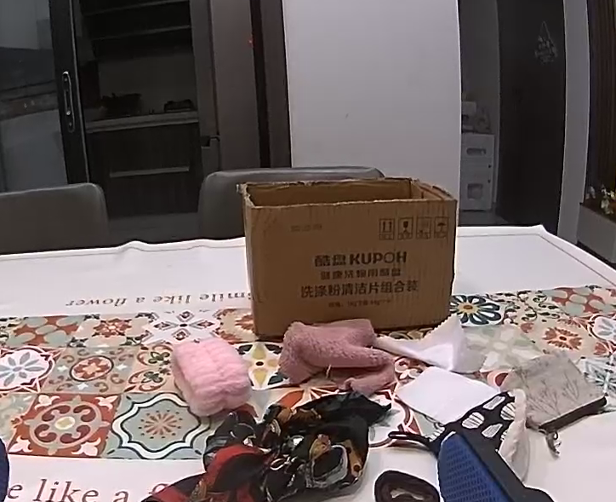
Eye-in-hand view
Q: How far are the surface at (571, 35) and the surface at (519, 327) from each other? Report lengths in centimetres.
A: 270.9 centimetres
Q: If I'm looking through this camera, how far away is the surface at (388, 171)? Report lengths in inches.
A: 69.0 inches
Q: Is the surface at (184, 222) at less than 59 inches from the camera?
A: no
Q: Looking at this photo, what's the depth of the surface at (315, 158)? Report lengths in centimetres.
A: 171.9 centimetres
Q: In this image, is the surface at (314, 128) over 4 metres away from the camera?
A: no
